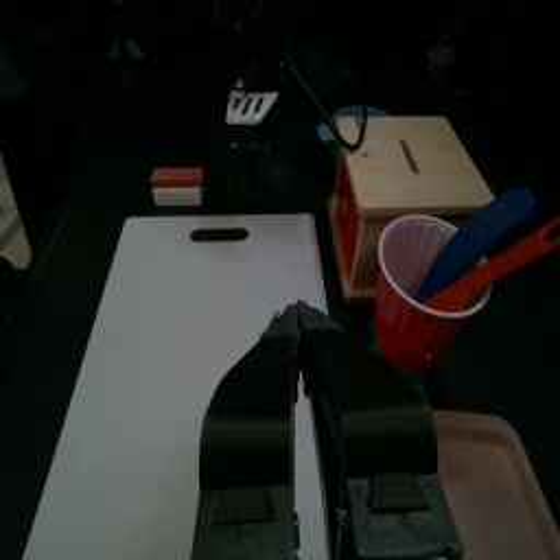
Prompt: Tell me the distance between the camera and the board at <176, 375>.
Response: 37.4 cm

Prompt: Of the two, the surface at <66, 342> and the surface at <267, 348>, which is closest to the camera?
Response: The surface at <267, 348>

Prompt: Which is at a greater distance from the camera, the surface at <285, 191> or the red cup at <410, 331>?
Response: The surface at <285, 191>

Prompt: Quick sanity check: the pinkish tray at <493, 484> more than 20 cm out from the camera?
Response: Yes

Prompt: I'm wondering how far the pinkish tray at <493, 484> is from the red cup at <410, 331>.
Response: 13.9 cm

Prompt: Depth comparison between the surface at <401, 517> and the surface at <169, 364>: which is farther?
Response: The surface at <169, 364>

